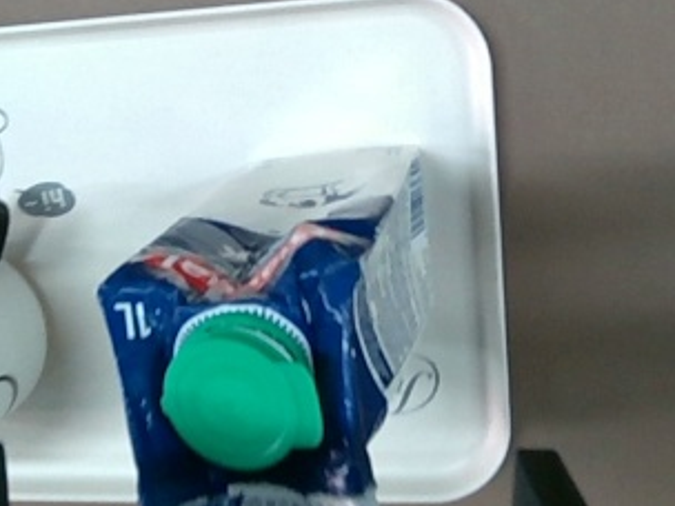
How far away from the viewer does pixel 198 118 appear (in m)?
0.372

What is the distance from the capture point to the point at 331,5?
0.350 m

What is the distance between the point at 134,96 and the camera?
374 millimetres

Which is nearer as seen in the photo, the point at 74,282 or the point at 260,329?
the point at 260,329

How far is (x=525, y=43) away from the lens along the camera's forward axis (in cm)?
34.7

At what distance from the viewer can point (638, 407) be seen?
14.86 inches

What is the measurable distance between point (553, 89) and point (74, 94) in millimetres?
209

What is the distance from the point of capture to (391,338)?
24.1 centimetres

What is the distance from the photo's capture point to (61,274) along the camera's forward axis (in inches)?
15.71

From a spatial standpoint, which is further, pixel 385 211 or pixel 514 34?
pixel 514 34

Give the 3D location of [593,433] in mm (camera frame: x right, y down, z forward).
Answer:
(111, 77, 383)

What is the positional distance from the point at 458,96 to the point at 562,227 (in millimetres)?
71

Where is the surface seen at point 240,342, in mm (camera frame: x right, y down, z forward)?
(-19, 18, 176)

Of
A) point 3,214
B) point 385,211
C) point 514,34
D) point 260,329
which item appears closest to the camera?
point 260,329

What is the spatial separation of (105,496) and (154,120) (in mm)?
182

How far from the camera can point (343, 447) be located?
0.187m

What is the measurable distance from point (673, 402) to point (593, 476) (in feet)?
0.156

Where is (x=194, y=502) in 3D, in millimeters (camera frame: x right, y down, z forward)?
(-31, 53, 190)

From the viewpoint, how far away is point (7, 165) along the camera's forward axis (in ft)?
1.280

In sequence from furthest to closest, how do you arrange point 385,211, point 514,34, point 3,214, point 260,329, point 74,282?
point 74,282 → point 3,214 → point 514,34 → point 385,211 → point 260,329

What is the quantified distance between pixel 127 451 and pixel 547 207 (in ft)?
0.735

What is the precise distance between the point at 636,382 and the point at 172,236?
232 mm
